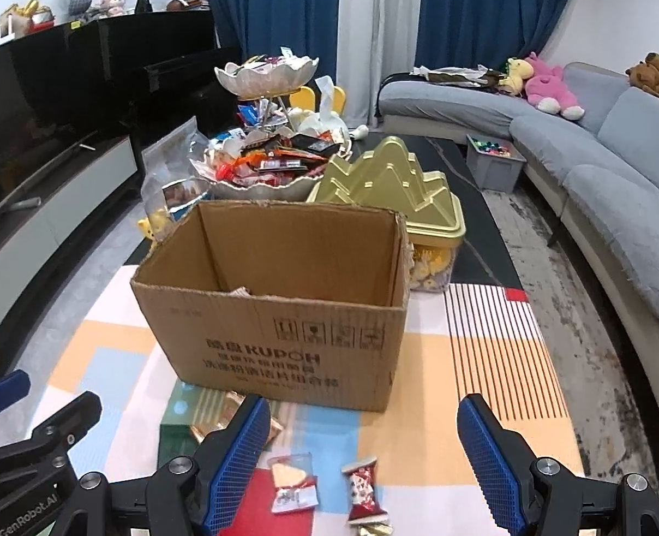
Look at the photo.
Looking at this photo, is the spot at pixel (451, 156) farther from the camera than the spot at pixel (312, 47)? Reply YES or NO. NO
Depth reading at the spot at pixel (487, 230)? 0.578 m
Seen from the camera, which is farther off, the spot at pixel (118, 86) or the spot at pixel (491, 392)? The spot at pixel (118, 86)
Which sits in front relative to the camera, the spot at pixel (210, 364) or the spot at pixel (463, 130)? The spot at pixel (210, 364)
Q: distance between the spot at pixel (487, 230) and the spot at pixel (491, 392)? 0.348 m
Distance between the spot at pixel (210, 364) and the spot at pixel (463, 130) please 1.838 m
